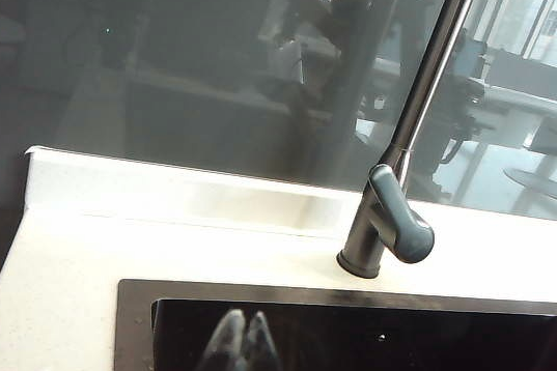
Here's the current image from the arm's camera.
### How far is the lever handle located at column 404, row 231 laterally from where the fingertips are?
right 10.6 centimeters

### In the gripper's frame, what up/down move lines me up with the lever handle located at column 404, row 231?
down 19.1 centimeters

